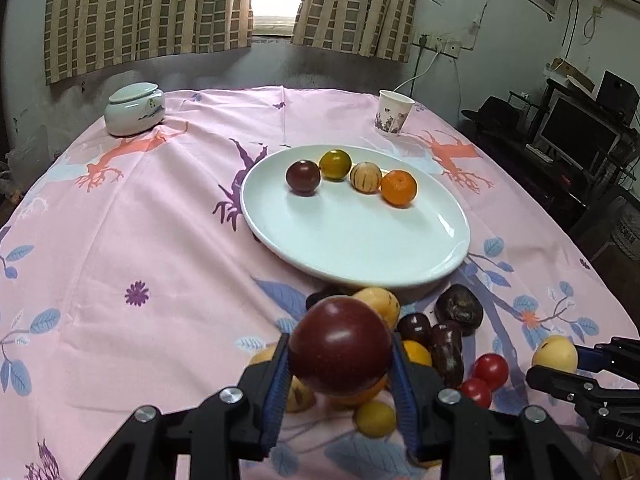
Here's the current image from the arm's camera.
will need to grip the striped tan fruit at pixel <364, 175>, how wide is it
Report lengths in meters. 0.039
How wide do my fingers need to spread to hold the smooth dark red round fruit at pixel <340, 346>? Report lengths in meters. 0.035
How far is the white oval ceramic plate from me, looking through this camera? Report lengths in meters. 0.307
